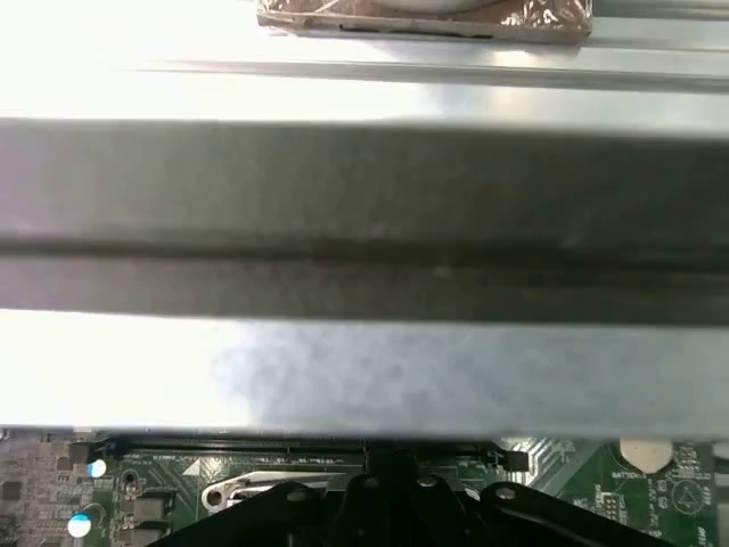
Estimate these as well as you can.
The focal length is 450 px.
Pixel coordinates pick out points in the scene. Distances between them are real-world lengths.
Pixel column 34, row 455 and pixel column 193, row 443: distance?
I'd say 0.059 meters.

Compute the depth of pixel column 57, row 504 in camera coordinates.
Roughly 0.164 meters.

Along the viewing direction, how far away is pixel column 616, row 465?
About 0.171 meters.

Find the distance between pixel column 34, row 455 and the camera.
Close to 0.166 meters.

need distance pixel column 59, row 474 to pixel column 236, row 474
Best guess: 0.065 meters.

Pixel column 616, row 465 is how far from pixel column 57, row 504?
Roughly 0.209 meters.

what depth is pixel column 236, row 474 at
That's 0.166 meters.

